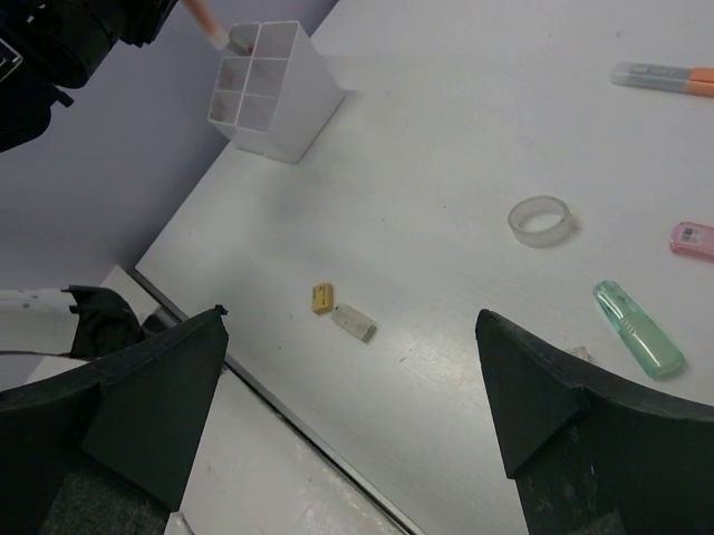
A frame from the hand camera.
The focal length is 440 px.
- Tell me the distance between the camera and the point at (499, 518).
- 12.8 inches
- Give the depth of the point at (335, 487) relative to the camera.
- 15.6 inches
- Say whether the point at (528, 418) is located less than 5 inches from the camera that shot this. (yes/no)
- Yes
